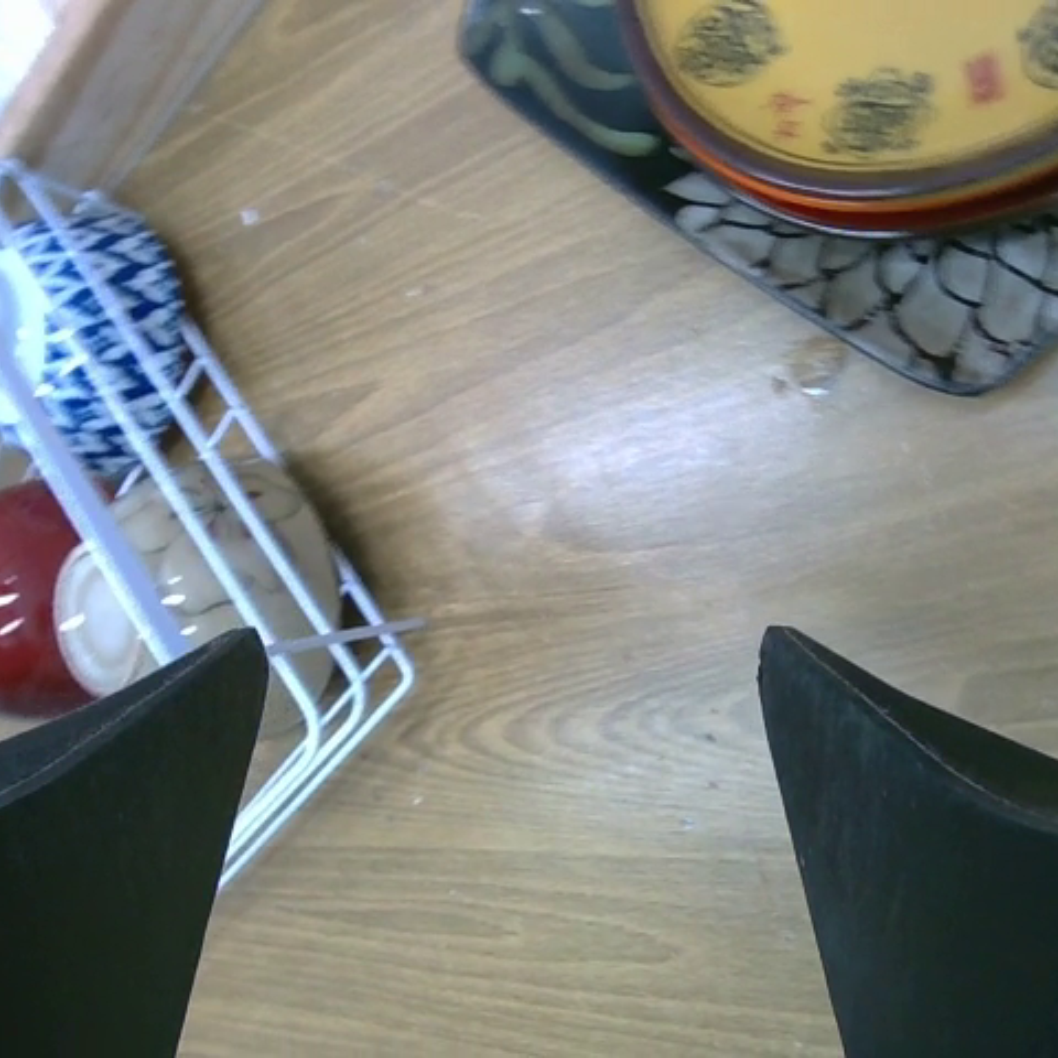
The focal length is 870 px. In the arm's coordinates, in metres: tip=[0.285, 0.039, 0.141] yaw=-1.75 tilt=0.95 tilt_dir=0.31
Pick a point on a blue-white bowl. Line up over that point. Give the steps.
Blue-white bowl: at (31, 287)
Where the gripper would land: (762, 572)
Offset right in the image: about -0.263 m
Offset up in the image: about 0.104 m
Image right, in the arm's axes = (cos(yaw), sin(yaw)) = (cos(-1.75), sin(-1.75)) = (-0.178, -0.984)
Image up, in the arm's axes = (-sin(yaw), cos(yaw)) = (0.984, -0.178)
Move = offset right * image right + offset up * image up = -0.263 * (-0.178, -0.984) + 0.104 * (0.984, -0.178) = (0.149, 0.240) m
New position = tip + move = (0.285, 0.039) + (0.149, 0.240) = (0.434, 0.279) m
Distance to move = sqrt(0.149^2 + 0.240^2) = 0.282 m
Already lined up (within 0.02 m)? 0.282 >= 0.02, so no
